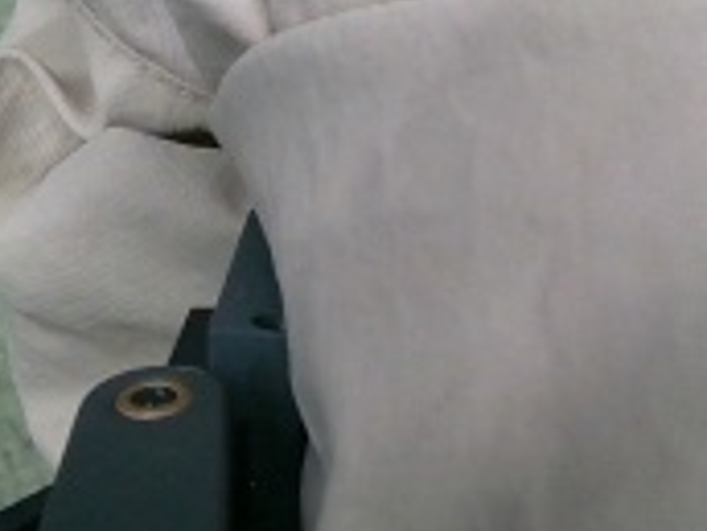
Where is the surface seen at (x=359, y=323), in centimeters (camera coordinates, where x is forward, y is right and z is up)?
(7.3, 0.1, -0.5)

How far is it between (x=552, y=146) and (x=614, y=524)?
0.029 meters

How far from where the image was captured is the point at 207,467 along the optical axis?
0.072m

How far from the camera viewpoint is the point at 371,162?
0.076 m

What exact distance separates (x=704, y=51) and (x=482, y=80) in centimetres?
1.8

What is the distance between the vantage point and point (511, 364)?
0.066 meters

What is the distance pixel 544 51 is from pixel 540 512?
36 mm

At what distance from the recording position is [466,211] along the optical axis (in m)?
0.071

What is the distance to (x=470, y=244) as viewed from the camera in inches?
2.75

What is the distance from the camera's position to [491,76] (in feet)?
0.239

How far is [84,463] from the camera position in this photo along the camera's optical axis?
7.3 cm

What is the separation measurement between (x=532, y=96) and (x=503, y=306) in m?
0.017

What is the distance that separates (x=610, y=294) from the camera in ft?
0.217

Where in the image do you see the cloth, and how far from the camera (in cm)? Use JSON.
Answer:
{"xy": [589, 388], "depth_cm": 6.5}

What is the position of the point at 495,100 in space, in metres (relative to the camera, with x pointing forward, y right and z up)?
(0.072, 0.012, 0.013)
